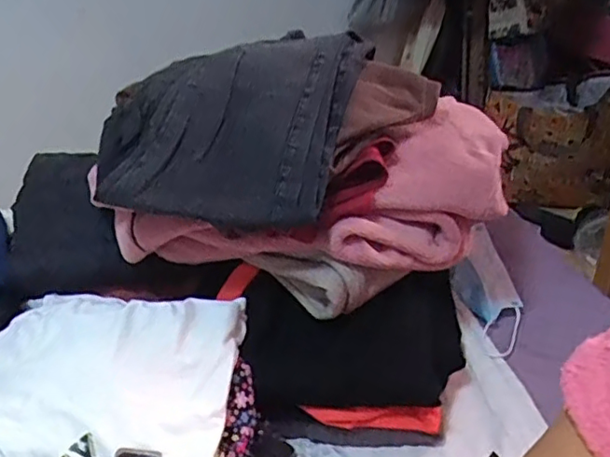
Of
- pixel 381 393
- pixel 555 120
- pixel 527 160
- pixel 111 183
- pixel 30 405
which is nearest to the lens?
pixel 30 405

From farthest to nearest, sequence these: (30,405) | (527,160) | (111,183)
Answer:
1. (527,160)
2. (111,183)
3. (30,405)

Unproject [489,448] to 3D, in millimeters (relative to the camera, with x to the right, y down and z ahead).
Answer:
(201, 240, 648)

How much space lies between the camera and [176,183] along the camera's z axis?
654mm

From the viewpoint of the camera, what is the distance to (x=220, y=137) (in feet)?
2.225

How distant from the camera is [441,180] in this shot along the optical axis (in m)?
0.681

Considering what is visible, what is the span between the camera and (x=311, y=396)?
0.705 m

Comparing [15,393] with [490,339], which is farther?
[490,339]

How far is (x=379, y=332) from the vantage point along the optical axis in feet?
2.377

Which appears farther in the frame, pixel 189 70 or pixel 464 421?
pixel 189 70

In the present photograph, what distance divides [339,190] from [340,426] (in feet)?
0.873

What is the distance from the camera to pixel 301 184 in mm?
629

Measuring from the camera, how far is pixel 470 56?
1.916m

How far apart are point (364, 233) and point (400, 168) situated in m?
0.092

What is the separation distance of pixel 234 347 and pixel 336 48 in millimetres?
394

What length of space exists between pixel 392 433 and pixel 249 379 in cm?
17.2

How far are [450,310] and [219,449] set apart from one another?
328 mm

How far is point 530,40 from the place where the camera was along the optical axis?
161.0cm

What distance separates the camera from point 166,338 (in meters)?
0.641

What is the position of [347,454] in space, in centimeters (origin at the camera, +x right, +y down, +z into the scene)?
(4.9, 26.0, 68.3)

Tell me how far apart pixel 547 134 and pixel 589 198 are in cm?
24.7

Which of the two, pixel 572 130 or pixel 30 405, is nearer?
pixel 30 405

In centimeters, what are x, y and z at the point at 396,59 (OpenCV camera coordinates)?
(30.1, -55.4, 194.3)
